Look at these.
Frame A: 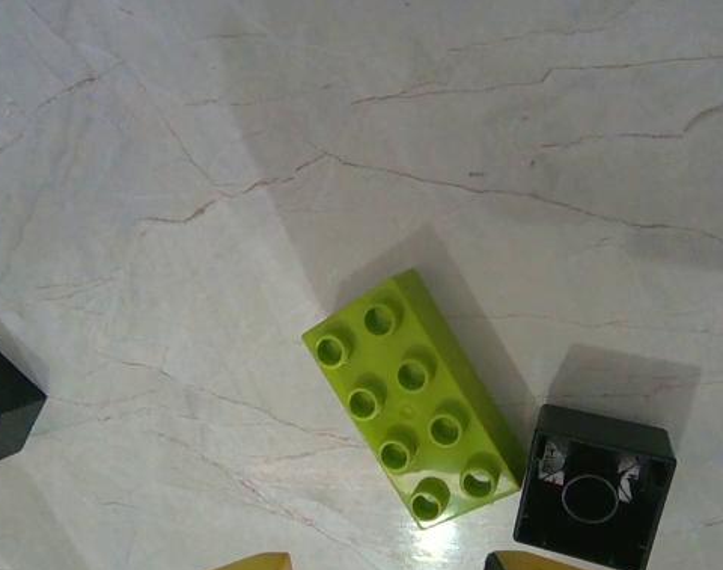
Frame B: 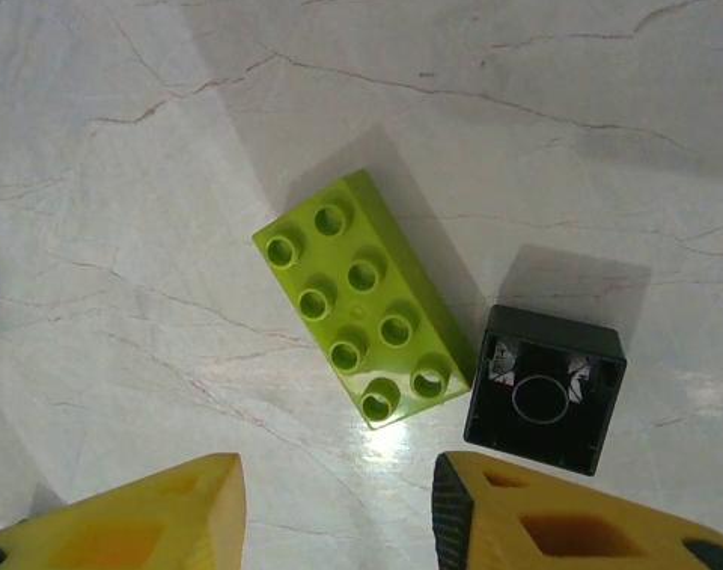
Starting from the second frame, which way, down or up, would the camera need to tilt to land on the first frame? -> up
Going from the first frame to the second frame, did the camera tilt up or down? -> down
